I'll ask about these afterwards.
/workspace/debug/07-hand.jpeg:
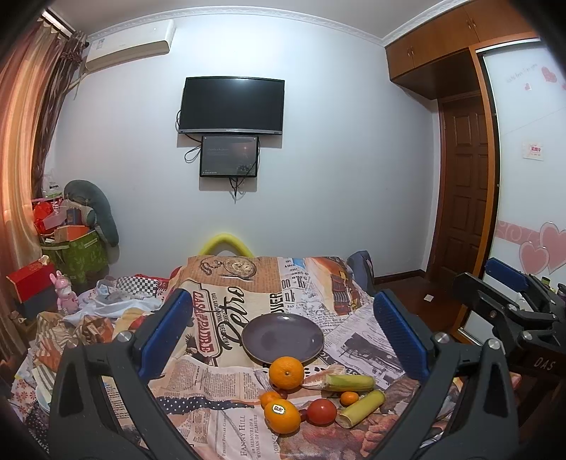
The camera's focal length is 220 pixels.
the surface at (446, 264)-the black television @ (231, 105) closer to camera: The black television @ (231, 105)
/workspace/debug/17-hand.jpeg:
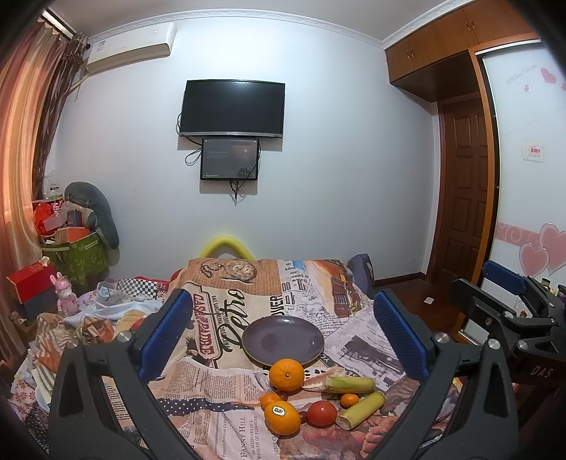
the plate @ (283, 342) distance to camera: 0.48 m
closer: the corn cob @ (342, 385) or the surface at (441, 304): The corn cob @ (342, 385)
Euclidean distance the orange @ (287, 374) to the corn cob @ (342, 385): 0.10 m
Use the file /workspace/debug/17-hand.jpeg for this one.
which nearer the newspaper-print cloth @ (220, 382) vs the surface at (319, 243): The newspaper-print cloth @ (220, 382)
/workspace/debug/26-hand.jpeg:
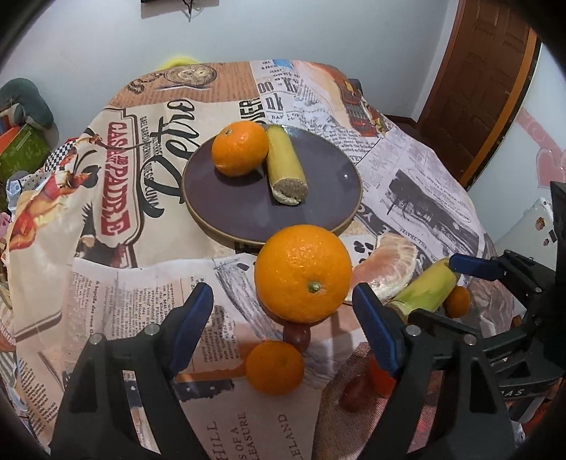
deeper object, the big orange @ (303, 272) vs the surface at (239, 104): The surface at (239, 104)
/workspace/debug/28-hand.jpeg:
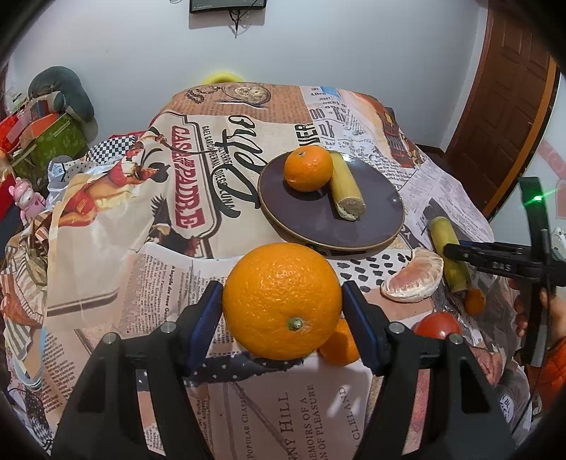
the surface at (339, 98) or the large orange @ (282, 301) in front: The large orange @ (282, 301)
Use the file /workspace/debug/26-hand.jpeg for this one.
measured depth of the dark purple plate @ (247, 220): 0.20 m
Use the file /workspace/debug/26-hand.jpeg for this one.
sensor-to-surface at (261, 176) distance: 0.24 m
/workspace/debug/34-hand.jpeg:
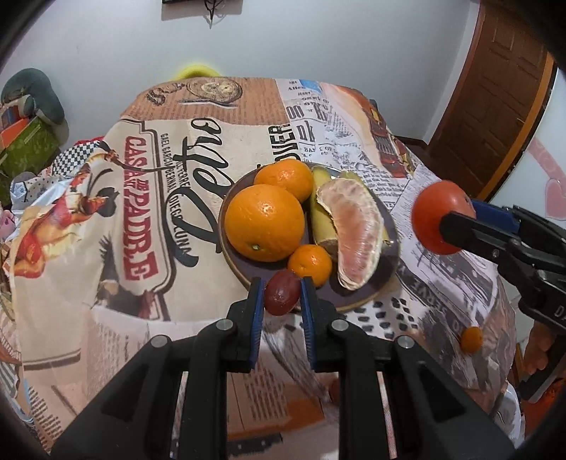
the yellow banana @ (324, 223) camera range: 0.20 m
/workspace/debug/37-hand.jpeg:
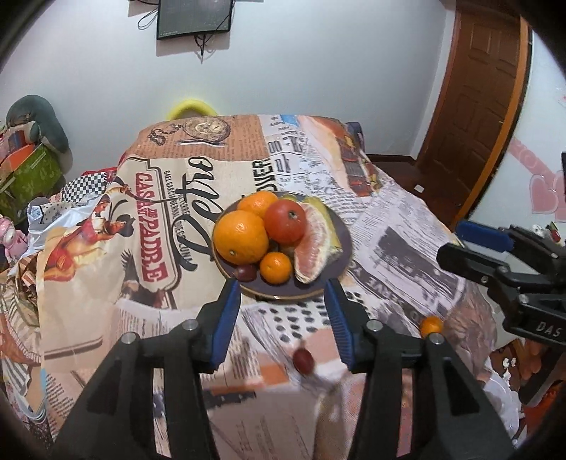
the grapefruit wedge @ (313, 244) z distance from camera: 0.25 m
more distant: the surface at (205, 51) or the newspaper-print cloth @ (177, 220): The surface at (205, 51)
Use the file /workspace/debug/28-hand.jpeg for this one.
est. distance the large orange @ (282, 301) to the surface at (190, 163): 0.30 m
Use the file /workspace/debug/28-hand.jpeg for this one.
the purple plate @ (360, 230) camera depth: 0.25 m
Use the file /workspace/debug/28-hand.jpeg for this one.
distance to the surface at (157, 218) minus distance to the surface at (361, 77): -0.94 m
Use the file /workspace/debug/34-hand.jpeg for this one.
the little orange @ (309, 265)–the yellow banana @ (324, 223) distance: 0.05 m
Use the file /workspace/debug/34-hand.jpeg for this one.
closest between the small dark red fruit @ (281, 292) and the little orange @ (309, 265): The small dark red fruit
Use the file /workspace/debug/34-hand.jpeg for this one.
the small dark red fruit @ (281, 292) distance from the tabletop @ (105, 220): 0.21 m
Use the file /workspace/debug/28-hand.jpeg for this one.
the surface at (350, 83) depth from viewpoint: 1.19 m
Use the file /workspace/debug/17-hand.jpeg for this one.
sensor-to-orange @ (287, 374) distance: 0.33 m
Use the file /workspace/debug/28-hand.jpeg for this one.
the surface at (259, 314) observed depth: 0.09 m
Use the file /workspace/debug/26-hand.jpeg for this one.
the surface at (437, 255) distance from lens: 0.21 m
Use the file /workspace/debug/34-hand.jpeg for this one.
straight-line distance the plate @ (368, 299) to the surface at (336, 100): 0.46 m
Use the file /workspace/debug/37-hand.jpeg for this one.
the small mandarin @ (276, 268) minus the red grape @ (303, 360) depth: 0.06 m
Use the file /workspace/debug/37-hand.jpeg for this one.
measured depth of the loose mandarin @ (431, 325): 0.21 m
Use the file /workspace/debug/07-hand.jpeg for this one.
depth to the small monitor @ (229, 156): 1.38 m
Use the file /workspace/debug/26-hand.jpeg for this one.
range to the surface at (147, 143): 0.27 m
